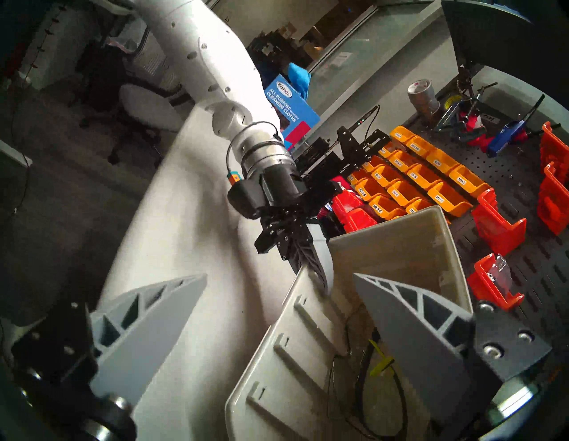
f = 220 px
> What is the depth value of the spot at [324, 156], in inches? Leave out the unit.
35.1
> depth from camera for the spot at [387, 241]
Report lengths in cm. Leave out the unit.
24.7
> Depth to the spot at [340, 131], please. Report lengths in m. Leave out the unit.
0.723
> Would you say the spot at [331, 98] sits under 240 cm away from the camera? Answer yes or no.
yes
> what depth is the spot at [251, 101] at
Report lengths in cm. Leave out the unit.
29.6
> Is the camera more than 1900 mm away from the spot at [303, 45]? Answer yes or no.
yes
